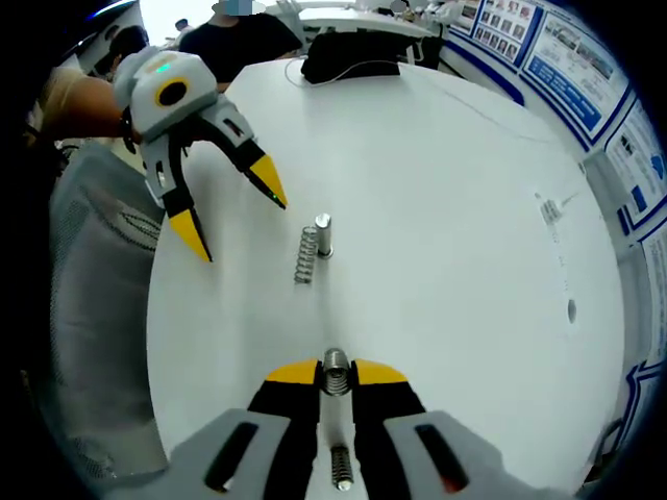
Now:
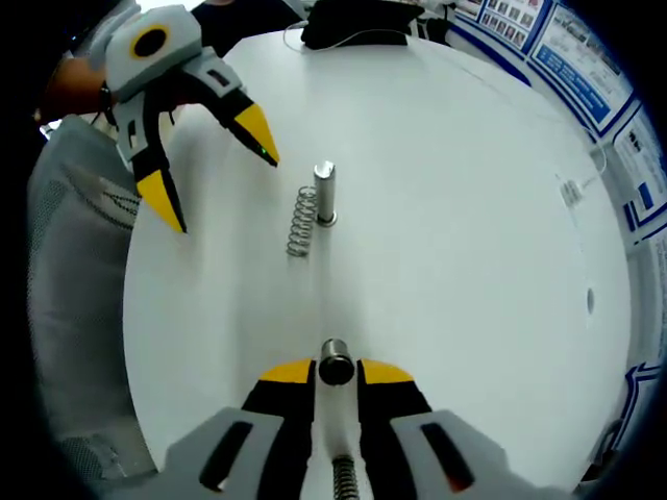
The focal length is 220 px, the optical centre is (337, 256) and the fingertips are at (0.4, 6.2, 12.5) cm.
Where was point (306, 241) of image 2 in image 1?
[309, 271]
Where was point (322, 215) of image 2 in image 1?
[321, 250]
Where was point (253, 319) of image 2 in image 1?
[266, 333]
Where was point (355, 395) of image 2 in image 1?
[351, 396]
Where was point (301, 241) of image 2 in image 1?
[306, 271]
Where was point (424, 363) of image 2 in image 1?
[418, 367]
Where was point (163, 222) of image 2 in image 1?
[190, 252]
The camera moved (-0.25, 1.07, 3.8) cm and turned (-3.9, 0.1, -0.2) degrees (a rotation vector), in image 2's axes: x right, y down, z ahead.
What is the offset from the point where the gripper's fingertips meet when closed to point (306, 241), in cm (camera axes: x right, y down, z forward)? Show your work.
In image 1: (309, 271)
Lens distortion: small
Corrected for the turn = (309, 271) rotated by (3.9, -0.1, 0.2) degrees = (309, 256)
Parallax in y = 256 - 241 = 15 px
Pixels from centre = 256 - 256 = 0 px
Depth = (focal length * move down - pixels from centre * move ahead) / parallax = (220 * 1.07 - 0 * 3.8) / 15 = (235.4 - 0) / 15 = 235.4 / 15 = 15.7 cm
Right of the camera = (x - centre x) * depth / focal length = (306 - 337) * 15.7 / 220 = -2.2 cm
Down from the camera = (y - centre y) * depth / focal length = (241 - 256) * 15.7 / 220 = -1.1 cm
From the fingertips = (right, down, depth) - fingertips = (-2.2, -1.1, 15.7) - (0.4, 6.2, 12.5) = (-2.6, -7.3, 3.2) cm
Between the fingers? no
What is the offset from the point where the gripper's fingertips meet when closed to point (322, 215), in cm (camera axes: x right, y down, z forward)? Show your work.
In image 1: (321, 250)
Lens distortion: small
Corrected for the turn = (321, 250) rotated by (3.9, -0.1, 0.2) degrees = (321, 235)
Parallax in y = 235 - 215 = 20 px
Pixels from centre = 235 - 256 = -21 px
Depth = (focal length * move down - pixels from centre * move ahead) / parallax = (220 * 1.07 - (-21) * 3.8) / 20 = (235.4 - (-79.8)) / 20 = 315.2 / 20 = 15.8 cm
Right of the camera = (x - centre x) * depth / focal length = (322 - 337) * 15.8 / 220 = -1.1 cm
Down from the camera = (y - centre y) * depth / focal length = (215 - 256) * 15.8 / 220 = -2.9 cm
From the fingertips = (right, down, depth) - fingertips = (-1.1, -2.9, 15.8) - (0.4, 6.2, 12.5) = (-1.5, -9.1, 3.3) cm
Between the fingers? no
